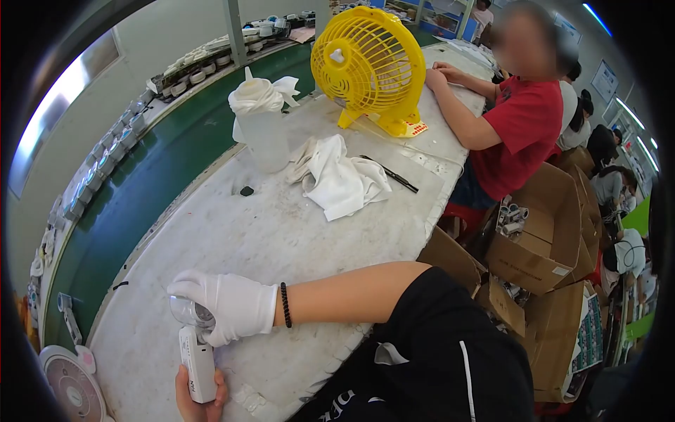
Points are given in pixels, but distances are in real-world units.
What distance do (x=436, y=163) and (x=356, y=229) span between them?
247 millimetres

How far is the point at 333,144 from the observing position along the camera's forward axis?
0.35m

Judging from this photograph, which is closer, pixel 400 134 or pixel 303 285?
pixel 303 285

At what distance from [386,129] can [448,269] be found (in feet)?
2.08

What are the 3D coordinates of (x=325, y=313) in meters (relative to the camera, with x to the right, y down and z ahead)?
(-0.013, 0.106, 0.238)

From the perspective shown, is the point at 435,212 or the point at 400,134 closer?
the point at 435,212

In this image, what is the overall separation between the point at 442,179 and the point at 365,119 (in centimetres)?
22.7

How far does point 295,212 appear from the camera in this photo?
351mm

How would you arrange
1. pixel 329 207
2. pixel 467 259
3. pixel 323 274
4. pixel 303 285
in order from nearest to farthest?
pixel 303 285, pixel 323 274, pixel 329 207, pixel 467 259

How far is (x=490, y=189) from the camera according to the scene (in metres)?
0.64

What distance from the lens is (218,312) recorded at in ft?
0.66

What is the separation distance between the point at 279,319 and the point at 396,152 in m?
0.38

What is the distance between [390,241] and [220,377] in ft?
1.07

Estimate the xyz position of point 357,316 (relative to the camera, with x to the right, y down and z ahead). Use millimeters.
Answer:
(25, 110, 240)

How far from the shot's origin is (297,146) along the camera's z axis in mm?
411

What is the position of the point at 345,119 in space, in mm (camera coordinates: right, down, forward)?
(18, -228, 431)

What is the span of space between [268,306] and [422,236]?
0.26m

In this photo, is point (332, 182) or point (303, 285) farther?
point (332, 182)

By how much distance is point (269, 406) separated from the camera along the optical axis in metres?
0.22

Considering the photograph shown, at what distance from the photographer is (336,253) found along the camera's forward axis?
1.072 ft

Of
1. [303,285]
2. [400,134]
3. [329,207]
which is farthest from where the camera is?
[400,134]

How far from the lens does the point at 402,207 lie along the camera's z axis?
35.6cm

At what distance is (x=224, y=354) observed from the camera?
247 millimetres
